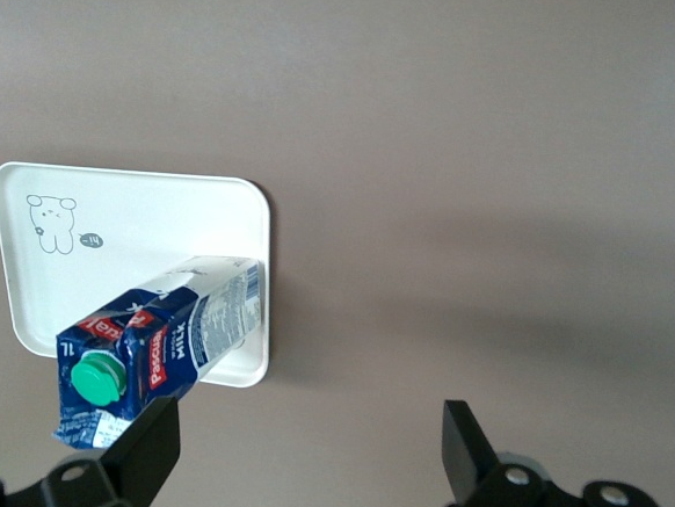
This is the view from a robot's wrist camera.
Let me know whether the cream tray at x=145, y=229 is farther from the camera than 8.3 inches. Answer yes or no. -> Yes
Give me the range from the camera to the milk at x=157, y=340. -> ~29.8 centimetres
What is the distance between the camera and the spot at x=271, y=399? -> ~48.8 centimetres
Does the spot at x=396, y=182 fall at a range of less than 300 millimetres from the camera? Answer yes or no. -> No
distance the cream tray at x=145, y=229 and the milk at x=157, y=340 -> ~20.1 centimetres
